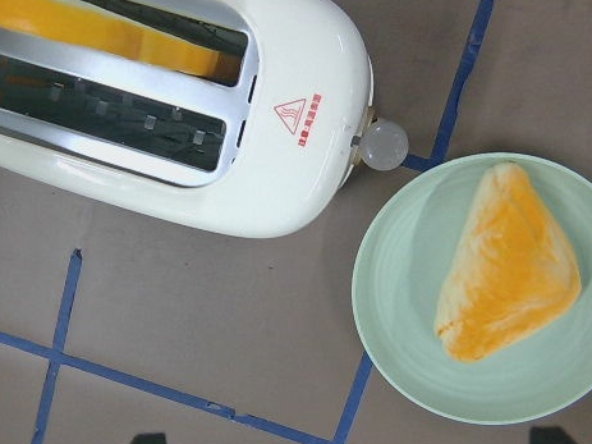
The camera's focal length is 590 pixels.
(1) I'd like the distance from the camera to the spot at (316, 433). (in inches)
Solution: 18.7
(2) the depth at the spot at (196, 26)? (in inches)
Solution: 11.4
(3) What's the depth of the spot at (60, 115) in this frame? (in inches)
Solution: 12.0
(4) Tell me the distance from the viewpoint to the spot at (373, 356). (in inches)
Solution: 17.1
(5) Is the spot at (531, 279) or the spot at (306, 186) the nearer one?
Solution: spot at (306, 186)
